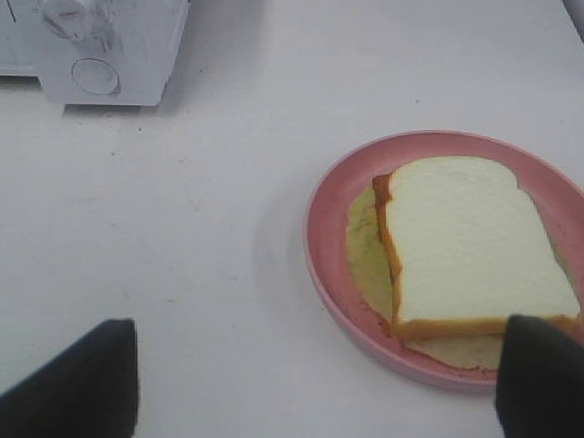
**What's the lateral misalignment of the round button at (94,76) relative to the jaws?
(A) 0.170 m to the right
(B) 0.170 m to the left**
B

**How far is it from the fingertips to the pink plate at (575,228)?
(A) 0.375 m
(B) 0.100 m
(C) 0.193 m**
A

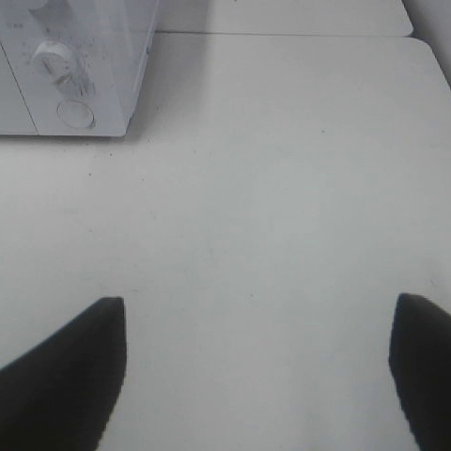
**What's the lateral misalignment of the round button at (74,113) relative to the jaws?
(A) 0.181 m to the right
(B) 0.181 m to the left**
B

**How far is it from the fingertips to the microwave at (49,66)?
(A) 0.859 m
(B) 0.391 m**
B

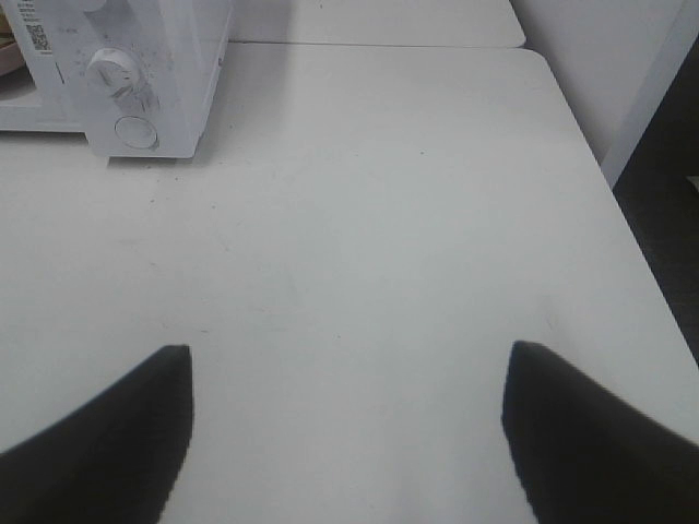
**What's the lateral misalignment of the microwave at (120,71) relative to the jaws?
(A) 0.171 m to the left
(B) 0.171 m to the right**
A

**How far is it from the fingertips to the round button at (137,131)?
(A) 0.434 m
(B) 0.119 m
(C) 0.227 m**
A

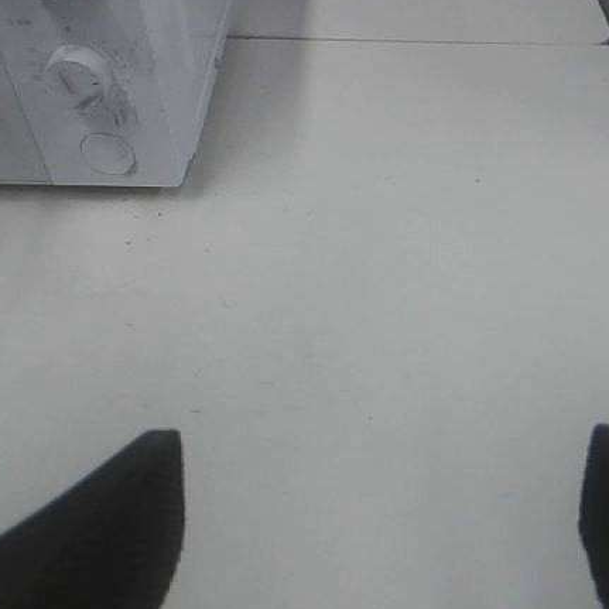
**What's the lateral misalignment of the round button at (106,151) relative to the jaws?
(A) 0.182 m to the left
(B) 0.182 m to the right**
A

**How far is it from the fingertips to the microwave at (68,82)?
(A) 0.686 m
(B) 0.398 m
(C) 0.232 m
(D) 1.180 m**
B

